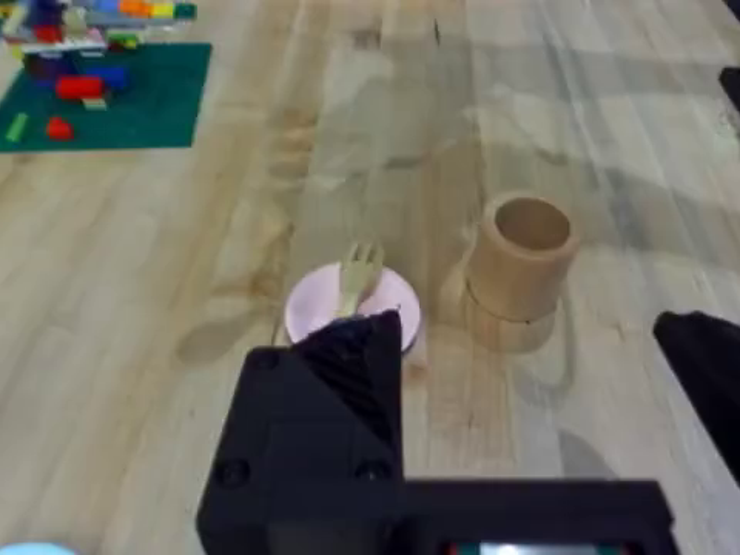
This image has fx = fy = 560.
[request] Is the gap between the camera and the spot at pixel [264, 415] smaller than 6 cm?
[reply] no
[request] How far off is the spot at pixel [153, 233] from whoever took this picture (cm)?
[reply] 39.1 cm
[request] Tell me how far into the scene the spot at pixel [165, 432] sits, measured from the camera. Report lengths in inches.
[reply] 11.7 in
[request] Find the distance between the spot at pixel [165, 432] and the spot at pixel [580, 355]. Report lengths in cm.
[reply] 23.6 cm
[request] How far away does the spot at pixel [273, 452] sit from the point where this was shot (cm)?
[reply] 9.0 cm
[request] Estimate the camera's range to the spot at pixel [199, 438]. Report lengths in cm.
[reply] 29.4 cm
